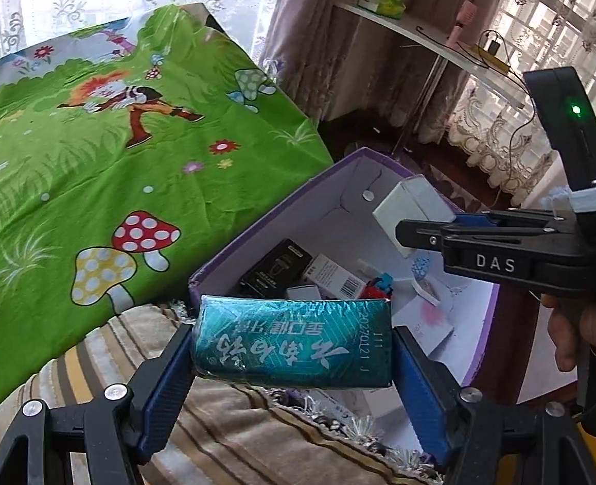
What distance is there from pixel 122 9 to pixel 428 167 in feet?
5.498

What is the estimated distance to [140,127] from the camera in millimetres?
353

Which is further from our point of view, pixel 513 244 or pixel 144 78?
pixel 144 78

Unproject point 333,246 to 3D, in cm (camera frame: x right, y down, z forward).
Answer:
(4.9, 0.5, 43.8)

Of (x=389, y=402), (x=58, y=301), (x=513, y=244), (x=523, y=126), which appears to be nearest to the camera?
(x=513, y=244)

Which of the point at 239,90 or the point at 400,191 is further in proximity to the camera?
the point at 239,90

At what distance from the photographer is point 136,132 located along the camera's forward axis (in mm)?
344

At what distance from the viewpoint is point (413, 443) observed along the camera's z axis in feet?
0.768

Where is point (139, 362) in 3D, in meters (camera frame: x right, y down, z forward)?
(-0.090, 0.068, 0.156)

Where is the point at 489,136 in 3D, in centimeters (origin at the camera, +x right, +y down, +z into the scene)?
(99.9, -55.2, 137.0)

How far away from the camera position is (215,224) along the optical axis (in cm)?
28.7

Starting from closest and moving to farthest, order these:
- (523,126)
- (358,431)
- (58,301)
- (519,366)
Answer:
(358,431)
(58,301)
(519,366)
(523,126)

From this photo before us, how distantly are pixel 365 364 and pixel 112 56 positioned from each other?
0.660 metres

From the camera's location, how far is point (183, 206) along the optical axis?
29.2 centimetres

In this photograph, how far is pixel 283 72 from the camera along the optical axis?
37.94 inches

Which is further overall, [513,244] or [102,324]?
[102,324]

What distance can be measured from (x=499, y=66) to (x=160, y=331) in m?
1.453

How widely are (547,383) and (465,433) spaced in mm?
1136

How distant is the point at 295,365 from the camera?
98 mm

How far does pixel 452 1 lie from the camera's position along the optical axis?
1.007 m

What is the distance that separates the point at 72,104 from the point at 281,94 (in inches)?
12.86

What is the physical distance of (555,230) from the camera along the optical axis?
0.109m

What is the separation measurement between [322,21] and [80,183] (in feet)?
3.051
